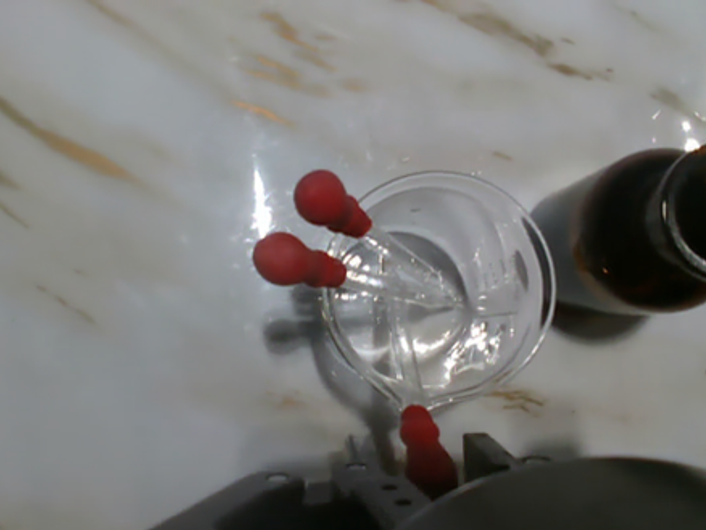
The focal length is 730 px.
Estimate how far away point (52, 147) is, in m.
0.309
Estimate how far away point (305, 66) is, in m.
0.315
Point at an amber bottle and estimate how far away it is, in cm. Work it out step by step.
Position in the image: (677, 224)
Edges: (649, 151), (696, 305)
Span in pixels = sqrt((696 - 649)^2 + (305 - 151)^2) = 161 px
True span ≈ 5.2 cm
Depth = focal length * true span / span in pixels = 730 * 5.2 / 161 = 23.6 cm
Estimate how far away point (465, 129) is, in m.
0.317
